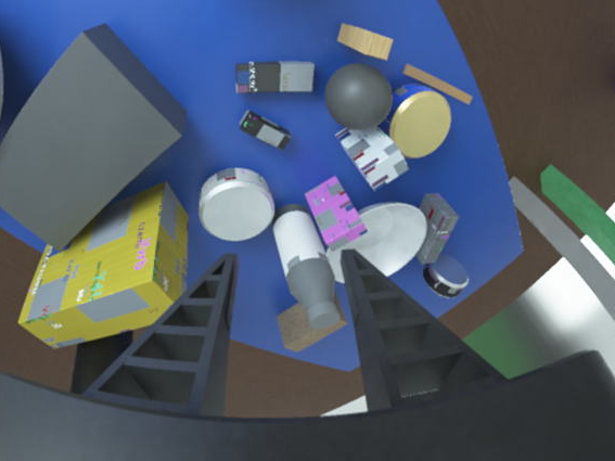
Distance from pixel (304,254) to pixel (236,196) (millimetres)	94
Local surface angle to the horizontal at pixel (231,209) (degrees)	0
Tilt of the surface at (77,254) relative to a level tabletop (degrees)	90
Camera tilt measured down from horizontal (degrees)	45
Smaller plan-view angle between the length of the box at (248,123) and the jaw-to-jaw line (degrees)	35
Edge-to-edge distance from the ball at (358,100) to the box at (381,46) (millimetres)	13
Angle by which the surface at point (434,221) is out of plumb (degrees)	0
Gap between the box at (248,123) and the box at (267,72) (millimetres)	23
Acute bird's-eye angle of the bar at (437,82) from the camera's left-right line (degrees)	21
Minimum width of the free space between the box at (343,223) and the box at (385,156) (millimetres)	33
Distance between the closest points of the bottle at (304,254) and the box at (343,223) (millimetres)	10
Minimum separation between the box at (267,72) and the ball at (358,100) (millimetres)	13
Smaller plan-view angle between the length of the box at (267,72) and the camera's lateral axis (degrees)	5
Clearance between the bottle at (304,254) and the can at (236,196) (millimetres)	15
